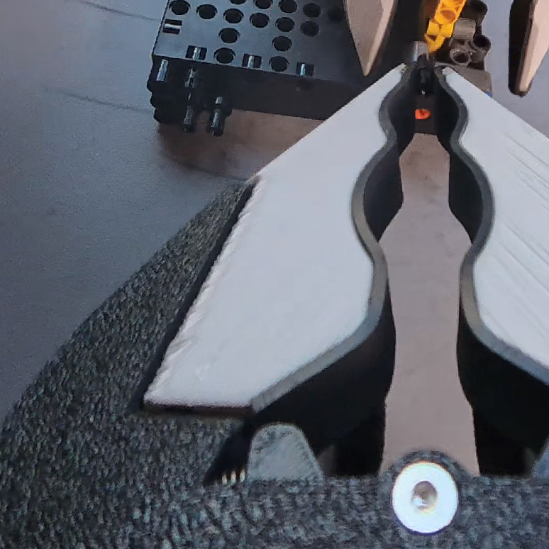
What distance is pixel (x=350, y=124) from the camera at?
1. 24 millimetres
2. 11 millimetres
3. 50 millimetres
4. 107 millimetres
4.
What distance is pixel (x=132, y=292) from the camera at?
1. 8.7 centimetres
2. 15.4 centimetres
1.
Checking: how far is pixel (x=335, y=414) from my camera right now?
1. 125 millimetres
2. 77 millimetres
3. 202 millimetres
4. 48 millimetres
2.
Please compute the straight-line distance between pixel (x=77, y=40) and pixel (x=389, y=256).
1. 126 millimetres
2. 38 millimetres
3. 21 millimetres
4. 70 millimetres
1.
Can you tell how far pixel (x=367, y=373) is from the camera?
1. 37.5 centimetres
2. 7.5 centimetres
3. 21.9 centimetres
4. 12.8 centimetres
2.
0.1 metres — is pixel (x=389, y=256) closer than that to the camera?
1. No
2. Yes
1.
